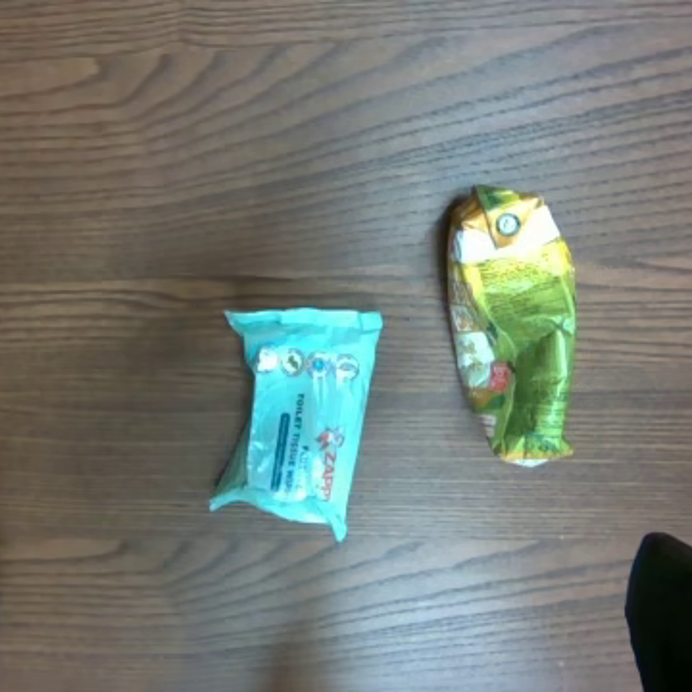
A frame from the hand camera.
Input: sideways move needed to align with the green packet near (510,260), in m? Tell me briefly.
Output: Maybe 0.104 metres right.
Input: what sideways move puts the gripper in line with the teal packet near (310,346), in m? Tell me briefly.
Output: That's 0.012 metres right.
Input: What forward advance puts the fingertips level with the green packet near (510,260), in m? Tell me briefly.
Output: Around 0.210 metres forward.
Input: Suppose you drive the end effector forward by 0.3 metres. Would you still come up short of the teal packet near (310,346)?
Output: No
